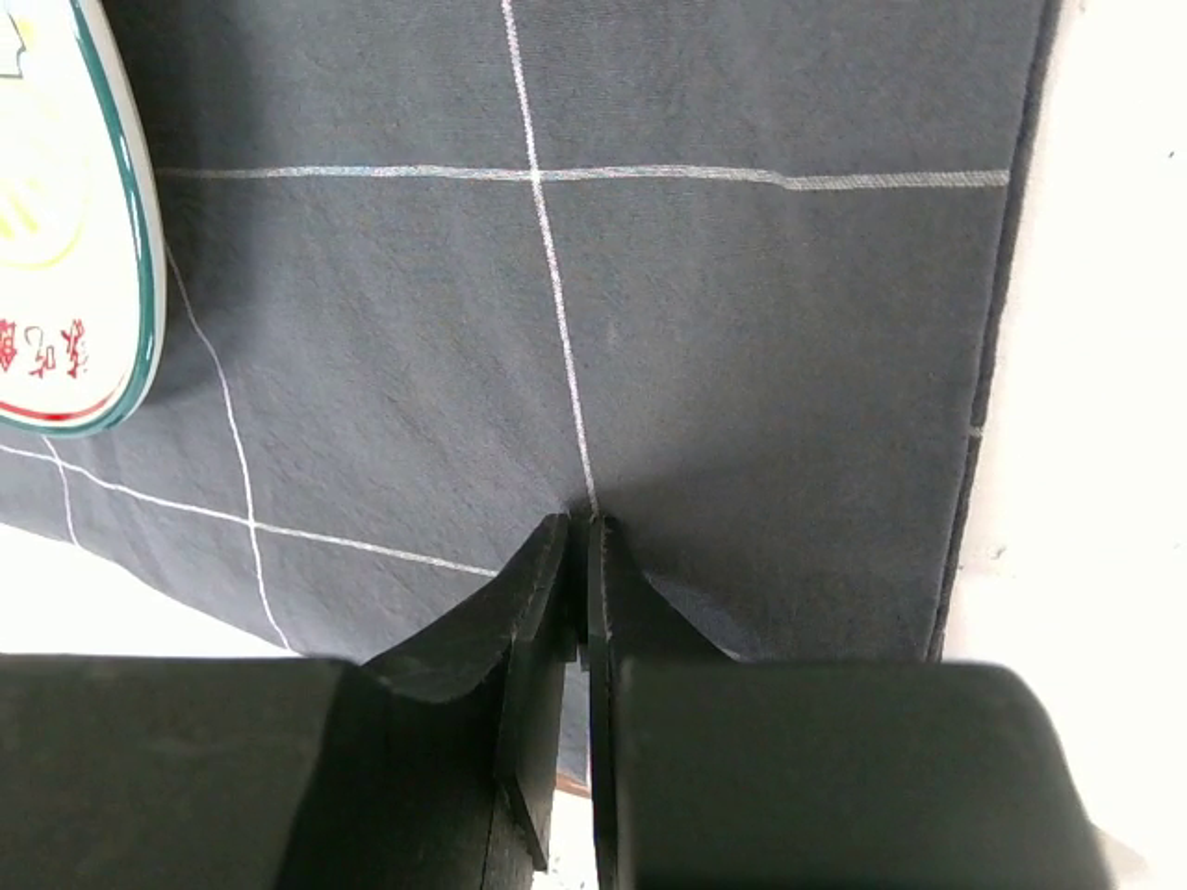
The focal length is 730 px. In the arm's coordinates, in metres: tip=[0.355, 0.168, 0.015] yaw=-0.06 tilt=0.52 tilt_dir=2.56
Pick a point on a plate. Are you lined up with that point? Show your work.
Plate: pixel (80, 214)
Where the gripper would land: (581, 533)
Offset right in the picture ≈ -0.109 m
Offset up in the picture ≈ 0.055 m
Picture right, in the arm's axes = (cos(yaw), sin(yaw)) = (cos(-0.06), sin(-0.06)) = (0.998, -0.060)
Picture up, in the arm's axes = (-sin(yaw), cos(yaw)) = (0.060, 0.998)
Move = offset right × picture right + offset up × picture up = -0.109 × (0.998, -0.060) + 0.055 × (0.060, 0.998) = (-0.105, 0.061) m
New position = tip + move = (0.355, 0.168) + (-0.105, 0.061) = (0.250, 0.229) m
Length of the move = √((-0.105)² + 0.061²) = 0.121 m
Lined up (within 0.02 m)? 0.121 ≥ 0.02, so no
